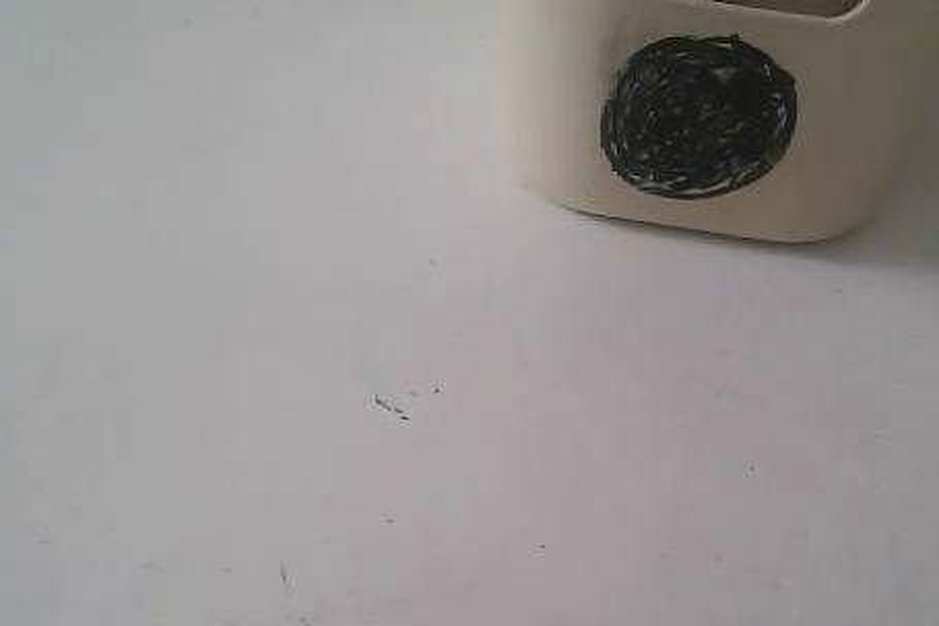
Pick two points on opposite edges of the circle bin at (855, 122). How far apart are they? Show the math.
Actual size ≈ 14.7 cm
Edge pixels: (510, 120), (917, 120)
Apparent size = 917 − 510 = 407 px
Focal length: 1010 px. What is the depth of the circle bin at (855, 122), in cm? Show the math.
Distance from the camera = focal length × actual size ÷ apparent size = 1010 × 14.7 ÷ 407 = 36.5 cm
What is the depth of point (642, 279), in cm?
37.6
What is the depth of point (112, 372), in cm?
30.8
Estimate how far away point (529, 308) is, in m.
0.36
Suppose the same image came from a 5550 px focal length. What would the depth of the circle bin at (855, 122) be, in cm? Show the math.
Distance from the camera = focal length × actual size ÷ apparent size = 5550 × 14.7 ÷ 407 = 200.5 cm
